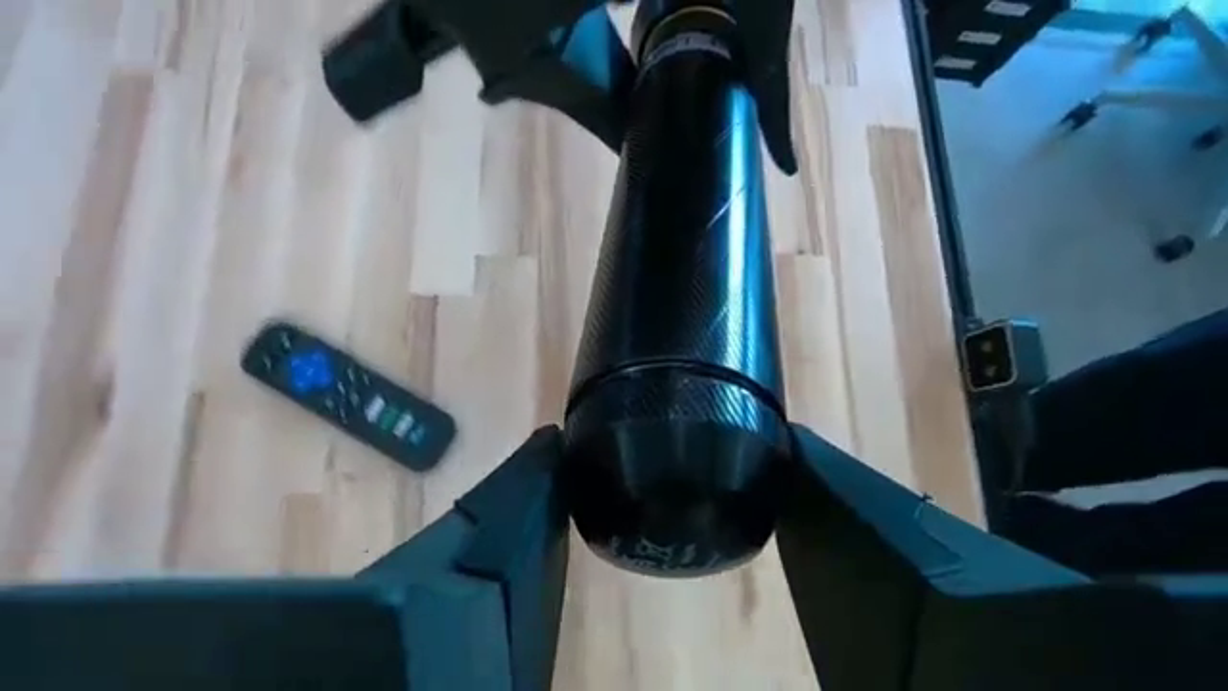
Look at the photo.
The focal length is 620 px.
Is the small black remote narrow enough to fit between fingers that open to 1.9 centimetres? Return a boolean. False
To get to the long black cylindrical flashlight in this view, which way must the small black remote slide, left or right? Right
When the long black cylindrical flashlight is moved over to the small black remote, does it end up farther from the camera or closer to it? Farther
